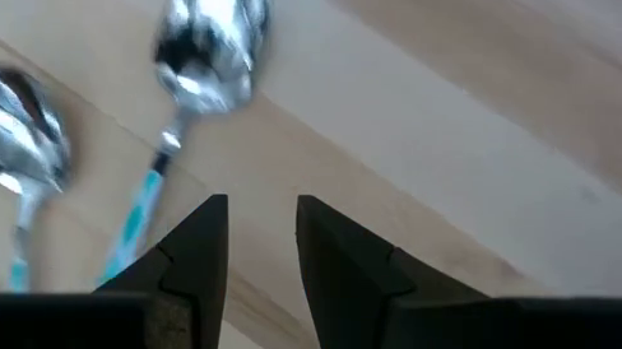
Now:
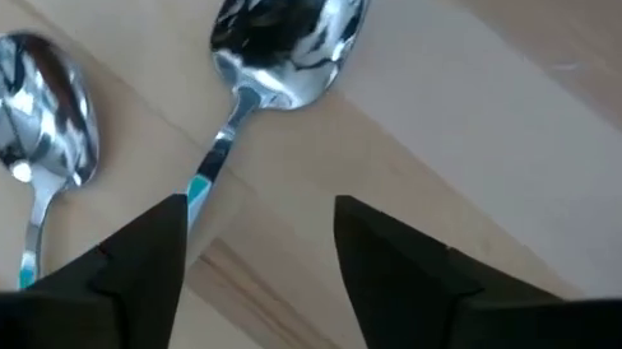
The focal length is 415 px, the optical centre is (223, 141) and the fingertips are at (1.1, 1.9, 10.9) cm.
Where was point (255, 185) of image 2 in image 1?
[204, 178]
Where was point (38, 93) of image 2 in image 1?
[17, 115]
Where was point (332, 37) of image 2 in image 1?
[243, 53]
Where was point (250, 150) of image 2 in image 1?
[195, 149]
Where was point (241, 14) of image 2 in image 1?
[173, 39]
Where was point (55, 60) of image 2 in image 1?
[28, 86]
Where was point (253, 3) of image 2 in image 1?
[180, 29]
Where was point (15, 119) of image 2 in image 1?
out of view
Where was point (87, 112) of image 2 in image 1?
[59, 128]
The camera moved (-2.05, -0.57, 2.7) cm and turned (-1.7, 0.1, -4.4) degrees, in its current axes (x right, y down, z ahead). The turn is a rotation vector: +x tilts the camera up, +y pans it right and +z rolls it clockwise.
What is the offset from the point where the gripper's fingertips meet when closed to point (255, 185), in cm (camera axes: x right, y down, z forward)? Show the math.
Match in image 1: (204, 178)
Lens distortion: small
Corrected for the turn = (204, 178) rotated by (1.7, -0.1, 4.4) degrees = (201, 164)
Parallax in x = 201 - 255 = -54 px
Pixels from centre = 201 - 223 = -22 px
Depth = (focal length * move right - pixels from centre * move ahead) / parallax = (415 * (-2.05) - (-22) * 2.7) / (-54) = (-850.75 - (-59.4)) / (-54) = -791.35 / (-54) = 14.7 cm
Right of the camera = (x - centre x) * depth / focal length = (255 - 223) * 14.7 / 415 = 1.1 cm
Down from the camera = (y - centre y) * depth / focal length = (185 - 141) * 14.7 / 415 = 1.6 cm
From the fingertips = (right, down, depth) - fingertips = (1.1, 1.6, 14.7) - (1.1, 1.9, 10.9) = (0.0, -0.3, 3.8) cm
Between the fingers? no
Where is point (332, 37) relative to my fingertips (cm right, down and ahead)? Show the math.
Match in image 1: (243, 53)
Lens distortion: small
Corrected for the turn = (243, 53) rotated by (1.7, -0.1, 4.4) degrees = (250, 42)
Parallax in x = 250 - 332 = -82 px
Pixels from centre = 250 - 223 = 27 px
Depth = (focal length * move right - pixels from centre * move ahead) / parallax = (415 * (-2.05) - 27 * 2.7) / (-82) = (-850.75 - 72.9) / (-82) = -923.65 / (-82) = 11.3 cm
Right of the camera = (x - centre x) * depth / focal length = (332 - 223) * 11.3 / 415 = 3.0 cm
Down from the camera = (y - centre y) * depth / focal length = (37 - 141) * 11.3 / 415 = -2.8 cm
From the fingertips = (right, down, depth) - fingertips = (3.0, -2.8, 11.3) - (1.1, 1.9, 10.9) = (1.9, -4.7, 0.4) cm
Between the fingers? no
